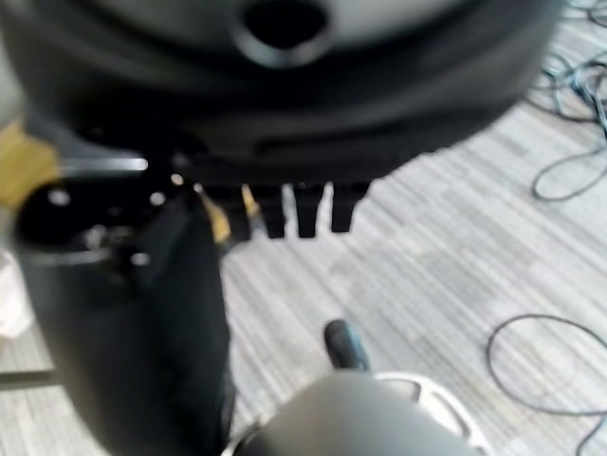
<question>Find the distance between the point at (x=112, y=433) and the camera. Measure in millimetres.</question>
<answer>75 millimetres</answer>
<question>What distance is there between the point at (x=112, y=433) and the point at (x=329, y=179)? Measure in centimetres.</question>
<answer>8.8 centimetres</answer>
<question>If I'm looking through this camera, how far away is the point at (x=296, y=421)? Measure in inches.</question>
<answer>4.8 inches</answer>
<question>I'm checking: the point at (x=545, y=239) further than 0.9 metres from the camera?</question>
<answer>No</answer>
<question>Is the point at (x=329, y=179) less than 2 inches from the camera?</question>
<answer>No</answer>
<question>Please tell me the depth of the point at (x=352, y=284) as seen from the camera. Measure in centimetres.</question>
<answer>59.9 centimetres</answer>
